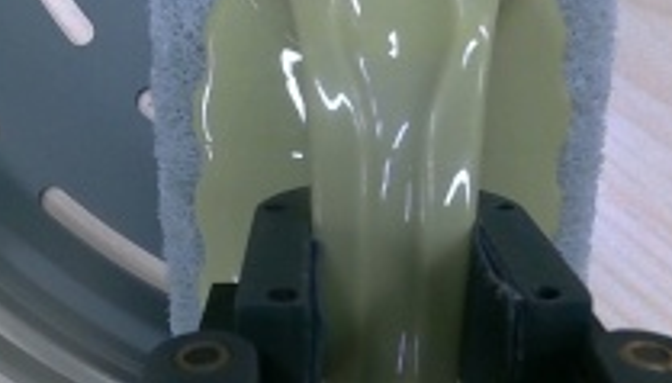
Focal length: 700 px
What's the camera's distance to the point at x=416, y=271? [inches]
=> Around 3.6in
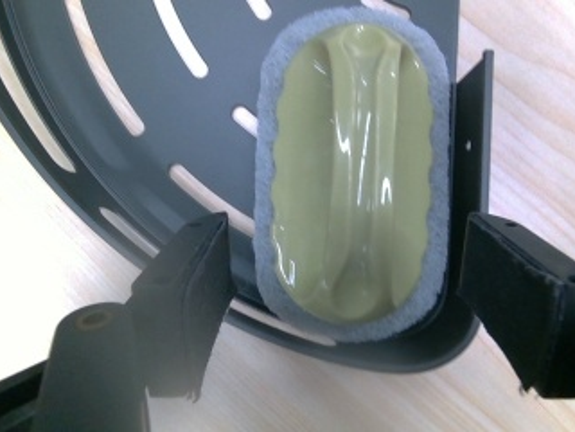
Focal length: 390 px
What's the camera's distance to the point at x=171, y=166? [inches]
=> Around 7.4in
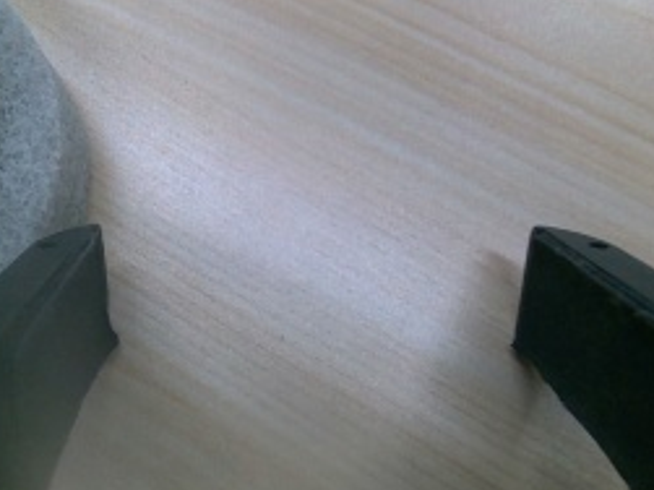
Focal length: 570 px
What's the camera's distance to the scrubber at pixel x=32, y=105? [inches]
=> Around 3.5in
